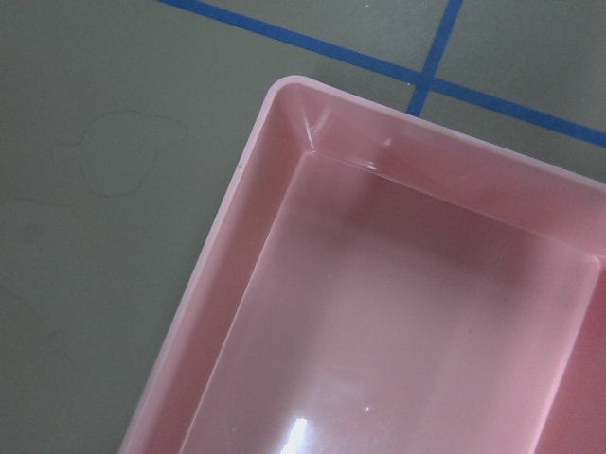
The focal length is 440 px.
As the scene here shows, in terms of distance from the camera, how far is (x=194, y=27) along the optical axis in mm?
336

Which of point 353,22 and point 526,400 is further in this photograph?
point 353,22

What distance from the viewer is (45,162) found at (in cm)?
33.7

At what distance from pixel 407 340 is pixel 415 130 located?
0.499 ft

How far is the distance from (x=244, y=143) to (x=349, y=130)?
0.098m

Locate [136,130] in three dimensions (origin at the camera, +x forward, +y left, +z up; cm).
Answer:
(33.3, 12.7, 7.2)

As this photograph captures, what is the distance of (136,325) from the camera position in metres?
0.321

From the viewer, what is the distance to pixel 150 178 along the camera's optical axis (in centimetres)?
32.9

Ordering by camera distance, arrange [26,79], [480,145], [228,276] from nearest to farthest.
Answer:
[480,145]
[228,276]
[26,79]

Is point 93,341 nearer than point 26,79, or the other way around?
point 93,341

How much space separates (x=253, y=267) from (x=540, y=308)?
0.200m

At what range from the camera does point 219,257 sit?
0.761 feet

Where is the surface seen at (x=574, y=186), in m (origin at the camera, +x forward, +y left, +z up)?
(0.215, -0.133, 0.019)

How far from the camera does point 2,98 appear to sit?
13.55 inches

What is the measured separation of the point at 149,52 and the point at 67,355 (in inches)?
9.32

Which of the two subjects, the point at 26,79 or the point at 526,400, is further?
the point at 26,79

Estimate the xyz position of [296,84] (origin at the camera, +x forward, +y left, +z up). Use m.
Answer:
(0.222, 0.004, 0.072)

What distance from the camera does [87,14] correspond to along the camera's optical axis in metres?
0.344

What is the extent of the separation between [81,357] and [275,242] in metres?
0.167

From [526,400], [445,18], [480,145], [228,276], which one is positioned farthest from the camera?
[445,18]

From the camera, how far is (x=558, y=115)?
309 millimetres

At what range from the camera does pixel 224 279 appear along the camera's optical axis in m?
0.258

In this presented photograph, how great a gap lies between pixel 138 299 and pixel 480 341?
0.804 ft
